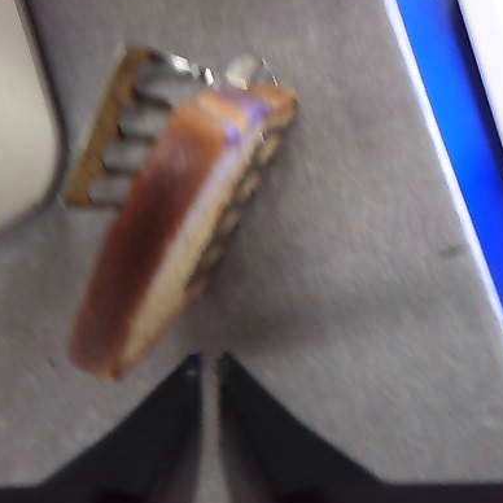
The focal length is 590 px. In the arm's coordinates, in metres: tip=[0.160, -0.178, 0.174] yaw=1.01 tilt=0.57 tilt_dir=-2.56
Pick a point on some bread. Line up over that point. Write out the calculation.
Bread: at (157, 249)
Going straight down, the gripper lands at: (389, 268)
Gap right in the picture ~ -0.035 m
Gap up in the picture ~ 0.022 m
Picture right, in the arm's axes = (cos(yaw), sin(yaw)) = (cos(1.01), sin(1.01)) = (0.532, 0.847)
Picture up, in the arm's axes = (-sin(yaw), cos(yaw)) = (-0.847, 0.532)
Move = gap right * picture right + gap up * picture up = -0.035 * (0.532, 0.847) + 0.022 * (-0.847, 0.532) = (-0.037, -0.018) m
Target = tip + move = (0.160, -0.178) + (-0.037, -0.018) = (0.123, -0.196) m
Length of the move = sqrt((-0.037)**2 + (-0.018)**2) = 0.041 m
Lined up to begin with (within 0.02 m)? 0.041 >= 0.02, so no
